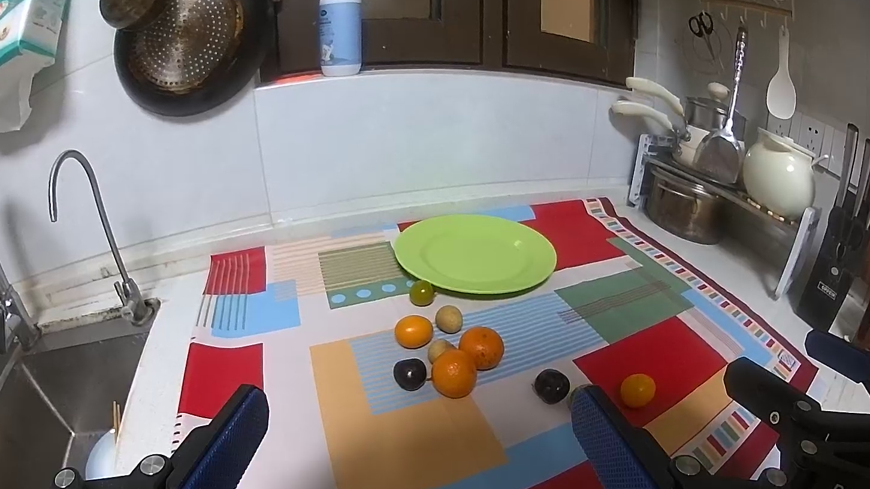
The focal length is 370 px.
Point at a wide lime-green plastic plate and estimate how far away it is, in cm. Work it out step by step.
Position in the image: (462, 253)
Endpoints: (394, 249), (556, 259)
Span in pixels = √((556 − 394)² + (259 − 249)²) = 162 px
Actual span ≈ 21.7 cm
Distance = focal length × actual span / span in pixels = 370 × 21.7 / 162 = 49.6 cm
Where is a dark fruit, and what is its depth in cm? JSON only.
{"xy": [552, 385], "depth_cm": 28.6}
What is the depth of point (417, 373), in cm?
30.7
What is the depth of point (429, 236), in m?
0.535
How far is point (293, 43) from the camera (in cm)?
44.2
